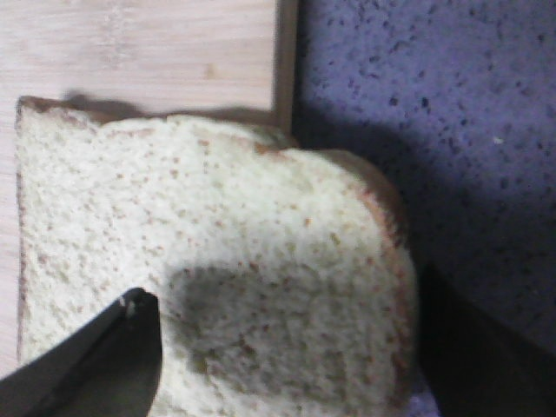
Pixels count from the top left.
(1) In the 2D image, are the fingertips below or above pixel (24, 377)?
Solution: above
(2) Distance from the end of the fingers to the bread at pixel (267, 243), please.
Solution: 2cm
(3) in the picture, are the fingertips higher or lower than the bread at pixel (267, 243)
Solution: lower
